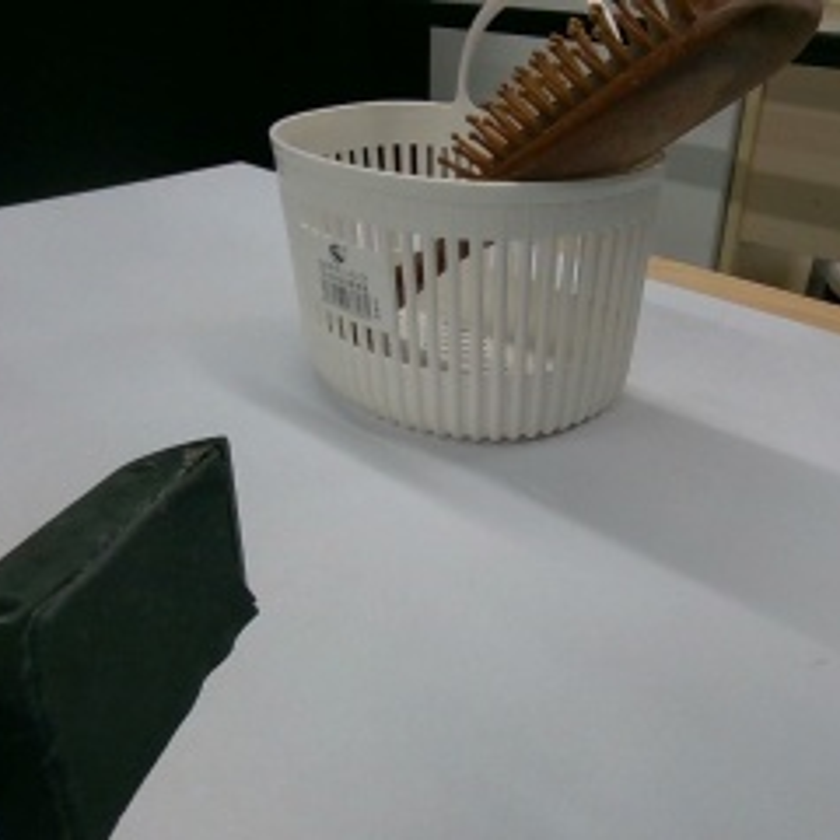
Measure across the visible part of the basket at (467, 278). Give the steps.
Real span: about 13.3 cm
Edges: (291, 244), (640, 302)
Span in pixels = sqrt((640 - 291)^2 + (302 - 244)^2) = 354 px
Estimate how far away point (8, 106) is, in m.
1.229
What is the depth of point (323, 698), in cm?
18.8
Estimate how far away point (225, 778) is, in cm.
16.9
